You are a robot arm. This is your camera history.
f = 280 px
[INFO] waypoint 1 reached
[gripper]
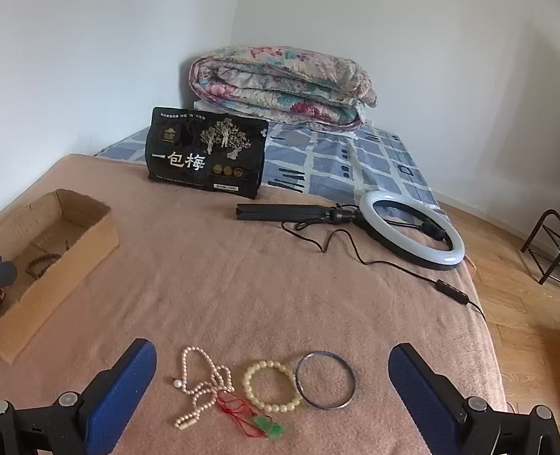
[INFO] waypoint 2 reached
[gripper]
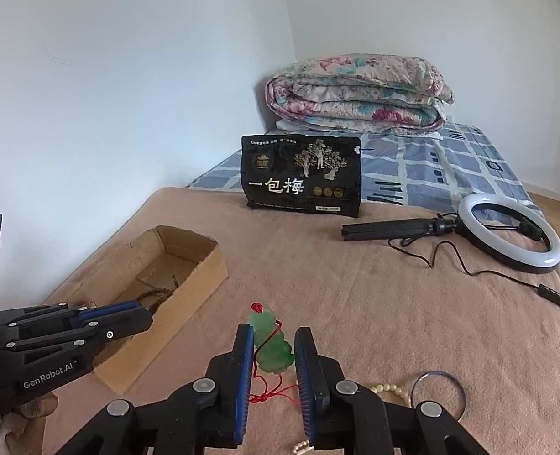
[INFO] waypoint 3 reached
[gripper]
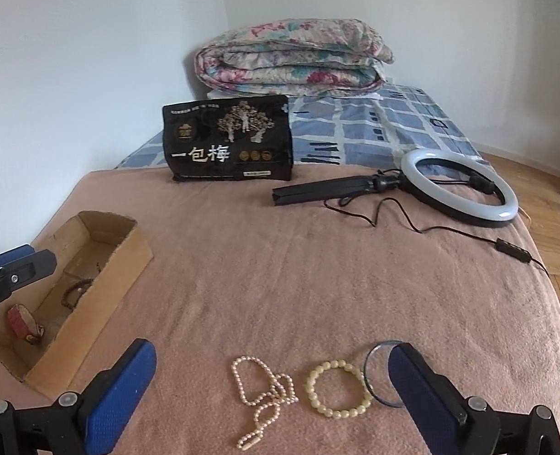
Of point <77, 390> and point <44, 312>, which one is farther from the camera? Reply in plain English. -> Of point <44, 312> and point <77, 390>, the more distant from the viewpoint is point <44, 312>.
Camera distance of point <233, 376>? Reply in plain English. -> Point <233, 376> lies at roughly 23.9 centimetres from the camera.
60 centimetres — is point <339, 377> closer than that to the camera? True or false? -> True
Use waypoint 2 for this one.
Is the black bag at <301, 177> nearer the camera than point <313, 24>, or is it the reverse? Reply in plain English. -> Between point <313, 24> and the black bag at <301, 177>, the nearer to the camera turns out to be the black bag at <301, 177>.
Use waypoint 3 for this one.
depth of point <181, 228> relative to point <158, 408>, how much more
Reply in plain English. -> The camera's distance to point <181, 228> is greater than its distance to point <158, 408> by 20.9 centimetres.
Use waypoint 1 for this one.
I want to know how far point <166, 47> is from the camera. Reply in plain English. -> The distance between the camera and point <166, 47> comes out to 84.8 centimetres.
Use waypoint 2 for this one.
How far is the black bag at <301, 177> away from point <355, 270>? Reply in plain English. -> A straight line from the black bag at <301, 177> to point <355, 270> would be 21.6 centimetres long.
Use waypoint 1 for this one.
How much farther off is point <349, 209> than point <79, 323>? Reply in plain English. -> Behind point <79, 323>, at a greater camera distance, sits point <349, 209>, by 31.6 centimetres.
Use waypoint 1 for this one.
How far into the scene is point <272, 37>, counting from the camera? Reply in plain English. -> The distance between the lens and point <272, 37> is 129.7 centimetres.
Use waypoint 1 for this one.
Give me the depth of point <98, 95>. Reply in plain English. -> Seen from the camera, point <98, 95> lies at a depth of 62.1 centimetres.
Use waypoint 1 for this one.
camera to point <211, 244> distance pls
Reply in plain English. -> From where the picture was taken, point <211, 244> is about 41.4 centimetres away.
